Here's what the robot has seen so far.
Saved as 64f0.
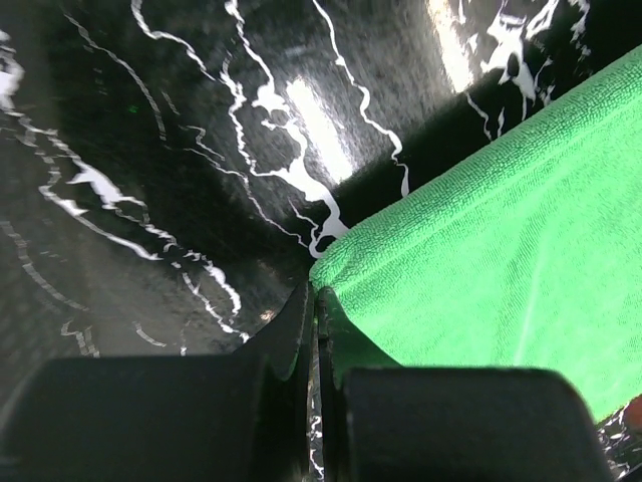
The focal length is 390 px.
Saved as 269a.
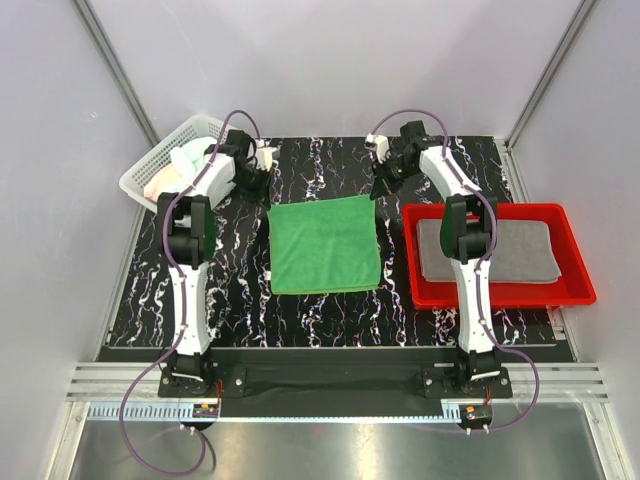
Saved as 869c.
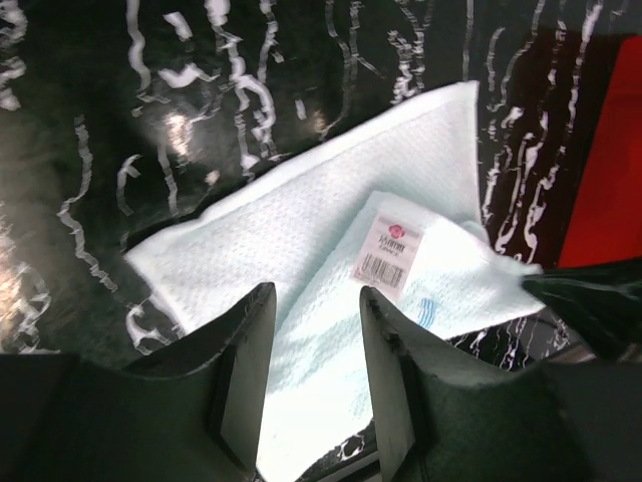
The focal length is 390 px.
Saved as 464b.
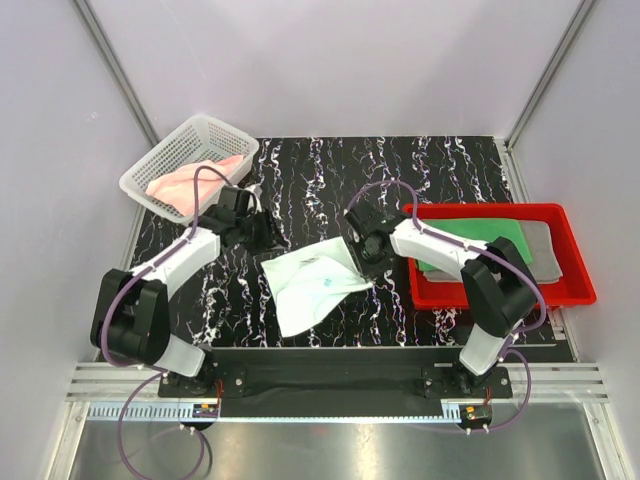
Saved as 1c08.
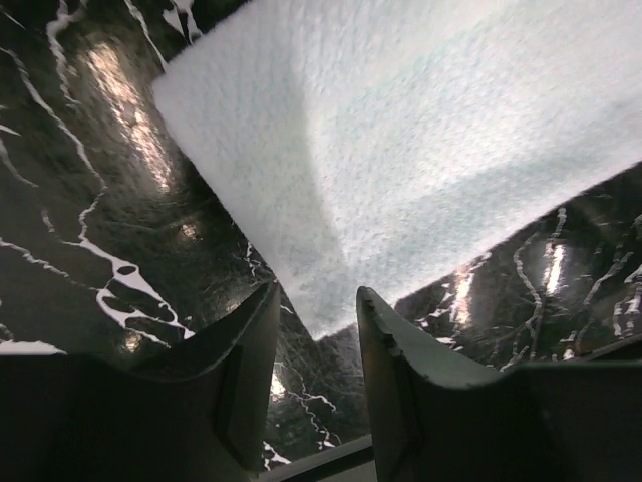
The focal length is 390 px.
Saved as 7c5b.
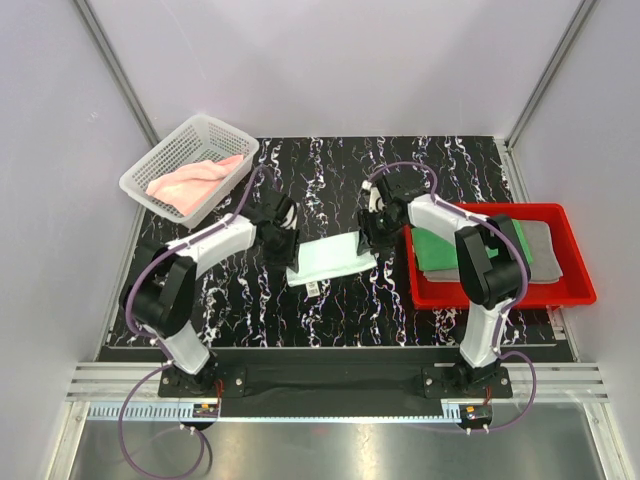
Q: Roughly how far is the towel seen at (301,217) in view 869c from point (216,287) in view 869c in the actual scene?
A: About 6.2 cm
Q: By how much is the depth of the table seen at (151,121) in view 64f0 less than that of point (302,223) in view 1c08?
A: 2.4 cm
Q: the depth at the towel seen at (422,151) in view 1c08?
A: About 14.6 cm
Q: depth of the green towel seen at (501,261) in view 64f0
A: About 18.3 cm
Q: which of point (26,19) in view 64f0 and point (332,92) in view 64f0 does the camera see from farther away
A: Point (332,92) in view 64f0
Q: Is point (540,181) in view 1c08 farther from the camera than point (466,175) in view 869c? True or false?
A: False
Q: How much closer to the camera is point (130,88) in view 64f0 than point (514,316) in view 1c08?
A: 12.6 cm
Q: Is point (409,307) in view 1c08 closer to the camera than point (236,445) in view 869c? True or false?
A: False
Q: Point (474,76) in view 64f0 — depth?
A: About 15.7 cm
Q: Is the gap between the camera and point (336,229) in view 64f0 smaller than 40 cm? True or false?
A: True
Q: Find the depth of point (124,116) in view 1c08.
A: About 13.0 cm
